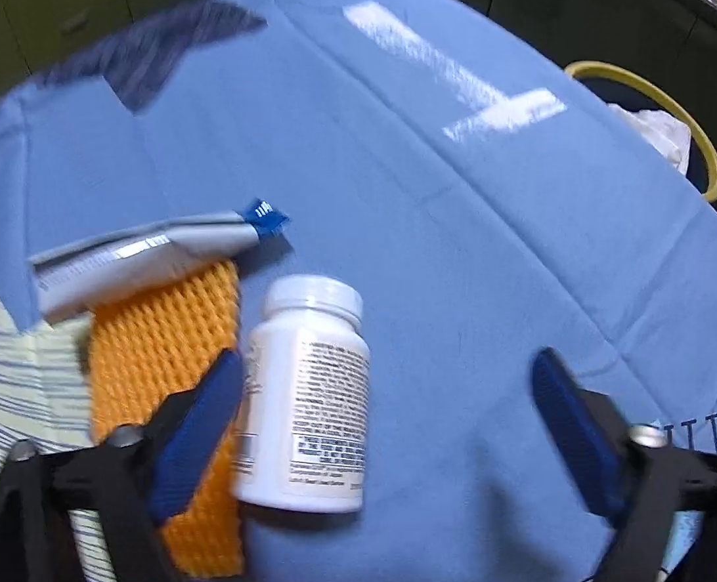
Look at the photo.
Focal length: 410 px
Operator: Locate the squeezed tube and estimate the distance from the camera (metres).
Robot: (153, 255), 0.16 m
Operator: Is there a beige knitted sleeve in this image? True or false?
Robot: false
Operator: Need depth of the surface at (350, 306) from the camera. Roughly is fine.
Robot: 0.15 m
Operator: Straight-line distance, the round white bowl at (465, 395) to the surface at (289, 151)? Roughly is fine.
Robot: not visible
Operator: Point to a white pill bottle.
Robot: (308, 396)
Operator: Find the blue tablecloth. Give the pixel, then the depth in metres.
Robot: (423, 212), 0.21 m
